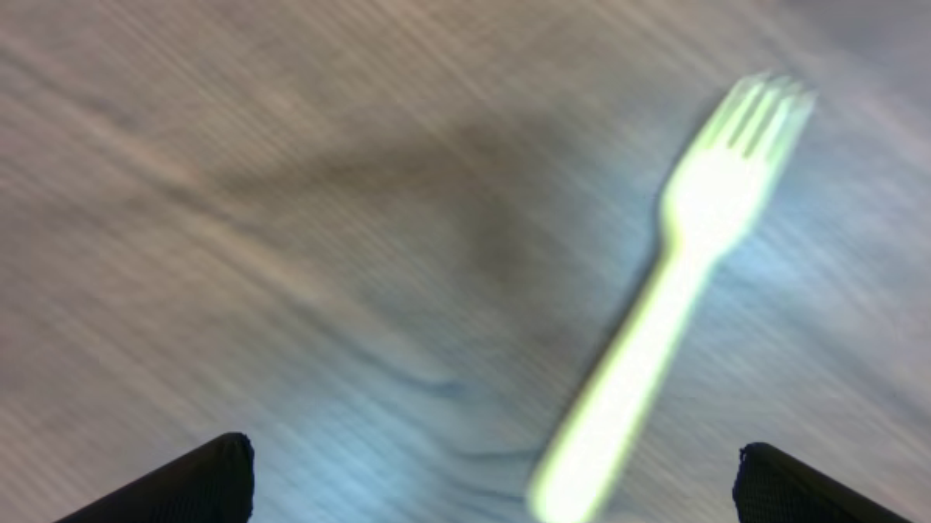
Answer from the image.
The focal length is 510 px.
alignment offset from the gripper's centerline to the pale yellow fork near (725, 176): right by 7.2 centimeters, up by 3.2 centimeters
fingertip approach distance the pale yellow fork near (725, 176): 8.6 centimeters
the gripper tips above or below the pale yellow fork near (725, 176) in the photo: below
